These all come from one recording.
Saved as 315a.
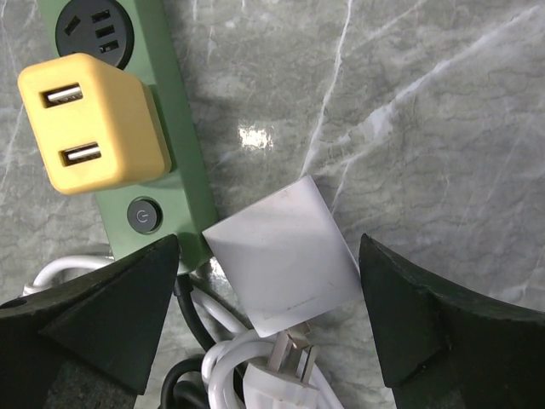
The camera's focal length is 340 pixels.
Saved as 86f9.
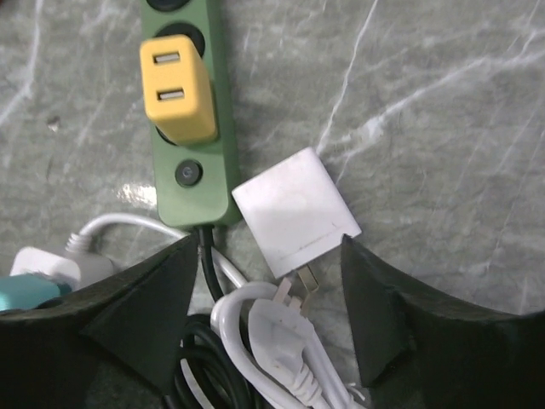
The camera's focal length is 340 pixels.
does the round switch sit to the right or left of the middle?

Left

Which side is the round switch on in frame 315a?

Left

